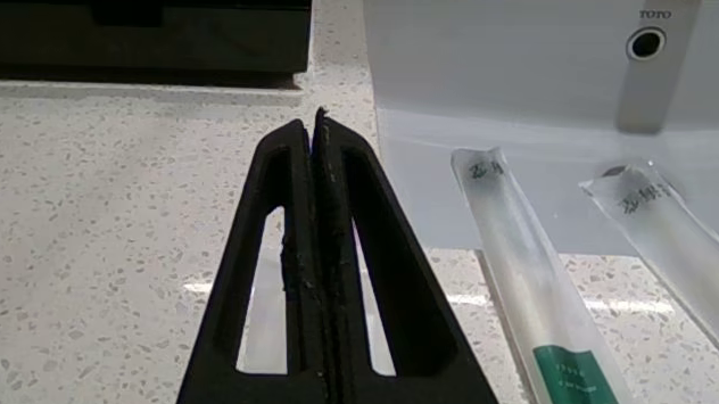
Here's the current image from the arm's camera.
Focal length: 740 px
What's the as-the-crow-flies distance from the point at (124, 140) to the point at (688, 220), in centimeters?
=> 29.4 centimetres
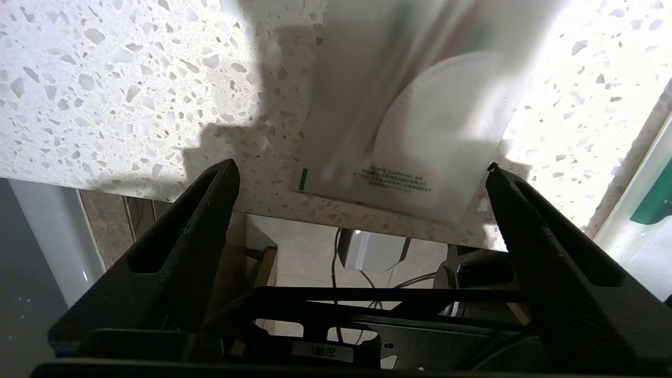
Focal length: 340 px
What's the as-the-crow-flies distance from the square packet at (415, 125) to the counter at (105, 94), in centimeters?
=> 11.2 centimetres
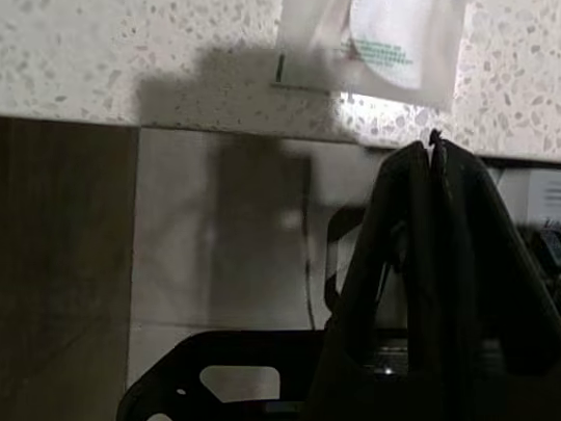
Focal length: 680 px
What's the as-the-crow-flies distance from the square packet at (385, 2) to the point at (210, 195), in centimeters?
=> 97.2 centimetres
